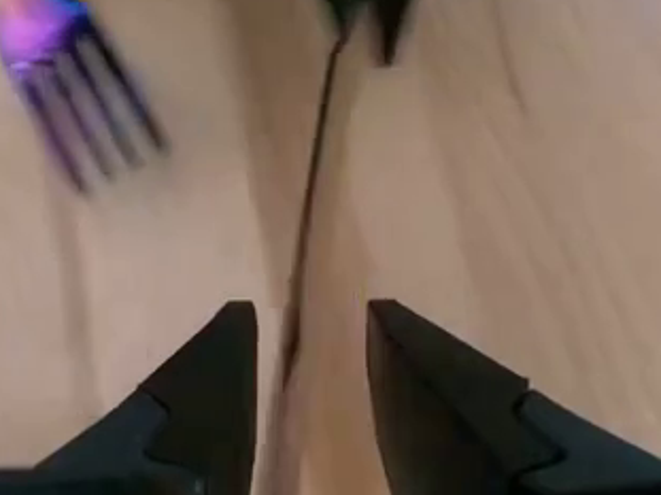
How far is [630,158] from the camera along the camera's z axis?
0.180 meters

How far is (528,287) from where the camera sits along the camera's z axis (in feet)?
0.554

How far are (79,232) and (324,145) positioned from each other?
0.201 ft

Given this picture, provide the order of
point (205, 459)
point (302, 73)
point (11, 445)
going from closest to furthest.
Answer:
point (205, 459)
point (11, 445)
point (302, 73)

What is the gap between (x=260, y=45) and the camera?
0.169m

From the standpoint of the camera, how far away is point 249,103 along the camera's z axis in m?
0.166

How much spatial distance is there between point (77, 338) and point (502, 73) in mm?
123

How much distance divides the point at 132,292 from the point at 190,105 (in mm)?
47

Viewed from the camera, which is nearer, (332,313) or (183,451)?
(183,451)

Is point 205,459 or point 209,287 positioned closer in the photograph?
point 205,459

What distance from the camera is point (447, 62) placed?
0.581ft

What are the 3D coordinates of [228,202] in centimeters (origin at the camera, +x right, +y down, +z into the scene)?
(-2.4, -1.1, 16.0)

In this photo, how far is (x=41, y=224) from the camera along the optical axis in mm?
151

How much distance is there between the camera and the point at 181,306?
15.4cm

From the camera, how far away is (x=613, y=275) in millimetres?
173

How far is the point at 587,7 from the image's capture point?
7.38 inches

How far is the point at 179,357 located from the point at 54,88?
10.3 centimetres

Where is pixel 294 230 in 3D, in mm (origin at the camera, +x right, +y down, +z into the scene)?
(-9, -4, 162)

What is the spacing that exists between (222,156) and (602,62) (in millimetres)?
102

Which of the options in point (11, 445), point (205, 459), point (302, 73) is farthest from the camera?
point (302, 73)

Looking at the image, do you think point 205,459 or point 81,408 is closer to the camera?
point 205,459

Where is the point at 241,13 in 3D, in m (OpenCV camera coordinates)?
(-0.023, -0.059, 0.170)
